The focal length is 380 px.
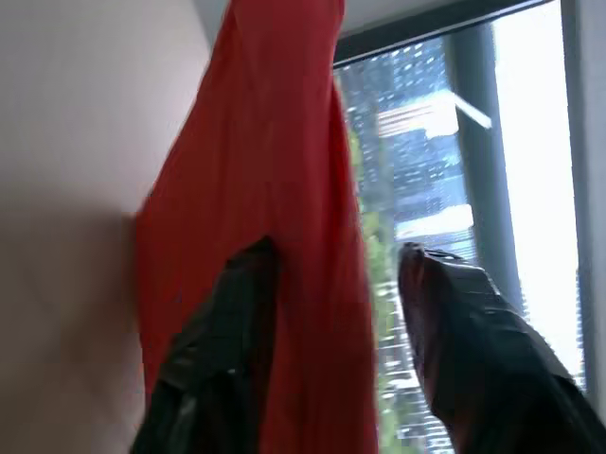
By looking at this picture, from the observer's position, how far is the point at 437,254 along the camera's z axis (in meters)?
0.079

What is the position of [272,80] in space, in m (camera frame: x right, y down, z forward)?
(-0.006, -0.035, 0.090)

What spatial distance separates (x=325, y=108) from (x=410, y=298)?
0.047m

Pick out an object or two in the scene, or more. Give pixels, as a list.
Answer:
- flat red zip pouch (257, 180)

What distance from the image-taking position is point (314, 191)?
8.5 centimetres

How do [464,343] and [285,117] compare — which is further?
[285,117]

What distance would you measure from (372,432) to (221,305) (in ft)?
0.144

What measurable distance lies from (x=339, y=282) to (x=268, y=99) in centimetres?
4.7

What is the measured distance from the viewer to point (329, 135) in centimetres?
8.7

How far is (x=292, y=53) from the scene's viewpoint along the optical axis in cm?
8.9

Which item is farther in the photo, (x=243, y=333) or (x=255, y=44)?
(x=255, y=44)

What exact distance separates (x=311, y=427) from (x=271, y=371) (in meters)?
0.017

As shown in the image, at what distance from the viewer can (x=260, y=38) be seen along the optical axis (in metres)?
0.094

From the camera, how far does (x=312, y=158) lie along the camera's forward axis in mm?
85

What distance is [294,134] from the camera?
86 millimetres

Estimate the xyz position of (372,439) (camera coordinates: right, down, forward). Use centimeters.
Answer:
(1.6, 4.5, 7.8)

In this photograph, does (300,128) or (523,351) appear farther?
(300,128)

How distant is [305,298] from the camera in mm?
84
